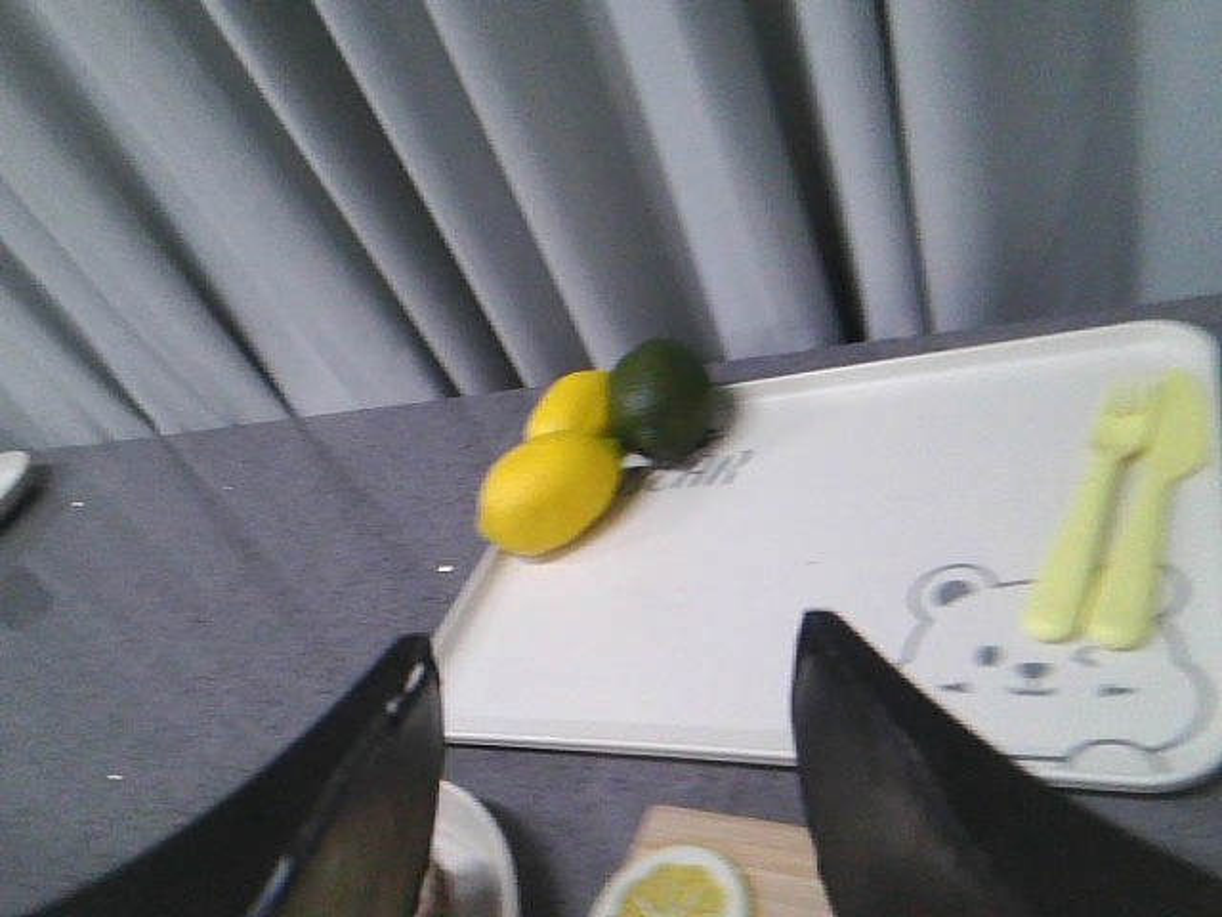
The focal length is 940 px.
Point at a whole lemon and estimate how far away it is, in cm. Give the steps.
Location: (548, 488)
Endpoints: (482, 487), (613, 498)
Span in the image = sqrt((613 - 482)^2 + (498 - 487)^2) = 131 px
Real span: about 7.8 cm
Depth = focal length * real span / span in the image = 940 * 7.8 / 131 = 56.0 cm
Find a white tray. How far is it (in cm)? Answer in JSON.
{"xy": [871, 491], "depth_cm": 49.4}
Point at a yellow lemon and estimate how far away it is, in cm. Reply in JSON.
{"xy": [575, 402], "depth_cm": 59.0}
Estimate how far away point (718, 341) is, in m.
0.67
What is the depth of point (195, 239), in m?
0.80
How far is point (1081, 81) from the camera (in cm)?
48.6
